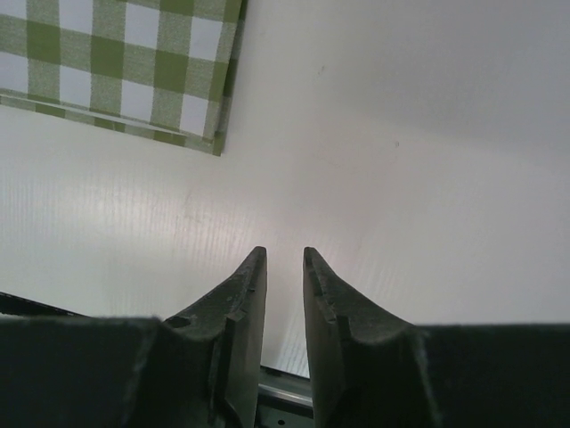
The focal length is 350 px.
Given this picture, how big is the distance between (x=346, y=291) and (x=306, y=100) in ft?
0.58

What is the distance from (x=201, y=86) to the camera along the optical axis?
0.785 feet

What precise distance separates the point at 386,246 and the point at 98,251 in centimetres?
24.0

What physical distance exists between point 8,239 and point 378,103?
0.33 meters

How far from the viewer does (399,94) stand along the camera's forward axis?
0.23 metres

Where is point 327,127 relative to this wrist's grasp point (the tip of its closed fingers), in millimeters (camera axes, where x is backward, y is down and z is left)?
(-96, -77, -30)

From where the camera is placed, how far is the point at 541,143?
23.3cm

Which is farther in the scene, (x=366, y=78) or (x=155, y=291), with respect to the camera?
(x=155, y=291)

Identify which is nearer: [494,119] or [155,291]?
[494,119]

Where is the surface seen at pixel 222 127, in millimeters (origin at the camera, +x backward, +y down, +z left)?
(-252, -63, 48)

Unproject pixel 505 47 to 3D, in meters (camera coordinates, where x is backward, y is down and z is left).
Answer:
(-0.218, -0.105, -0.138)

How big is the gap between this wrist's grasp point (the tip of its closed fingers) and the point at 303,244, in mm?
125

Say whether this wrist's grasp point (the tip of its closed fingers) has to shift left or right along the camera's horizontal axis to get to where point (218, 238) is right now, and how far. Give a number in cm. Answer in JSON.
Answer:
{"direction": "left", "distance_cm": 5.4}

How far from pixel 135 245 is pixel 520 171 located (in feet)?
0.98

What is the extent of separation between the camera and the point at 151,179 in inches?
10.67

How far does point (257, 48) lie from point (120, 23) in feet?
0.32

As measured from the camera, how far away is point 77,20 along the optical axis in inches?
9.49

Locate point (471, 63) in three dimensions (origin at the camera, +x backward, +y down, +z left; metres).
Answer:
(-0.223, -0.097, -0.119)

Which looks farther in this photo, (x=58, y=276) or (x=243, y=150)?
(x=58, y=276)

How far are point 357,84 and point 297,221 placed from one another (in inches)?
4.21

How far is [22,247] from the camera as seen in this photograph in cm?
30.4

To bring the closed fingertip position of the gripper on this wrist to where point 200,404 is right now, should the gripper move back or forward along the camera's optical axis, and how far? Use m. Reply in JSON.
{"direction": "back", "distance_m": 0.104}

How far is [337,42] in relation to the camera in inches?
8.96

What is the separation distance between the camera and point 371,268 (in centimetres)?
27.3

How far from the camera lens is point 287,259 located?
279 mm
